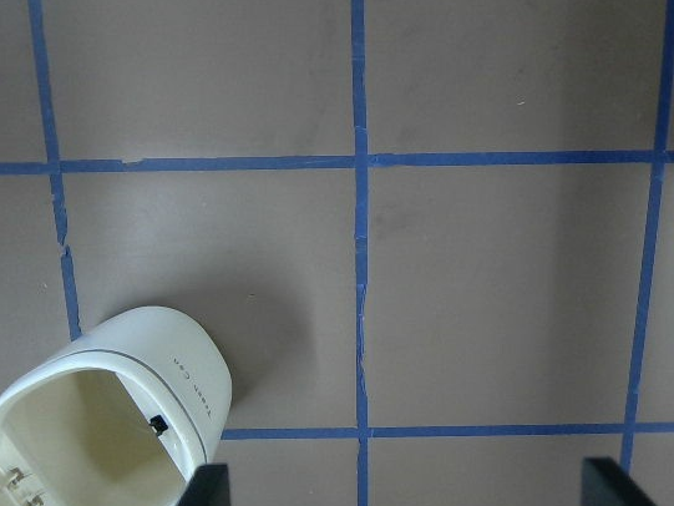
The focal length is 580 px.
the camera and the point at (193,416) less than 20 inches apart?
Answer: Yes.
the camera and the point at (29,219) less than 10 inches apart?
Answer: No.
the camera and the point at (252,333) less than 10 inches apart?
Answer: No.
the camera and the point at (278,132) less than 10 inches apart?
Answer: No.
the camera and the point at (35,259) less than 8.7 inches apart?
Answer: No.
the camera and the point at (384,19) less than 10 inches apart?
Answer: No.
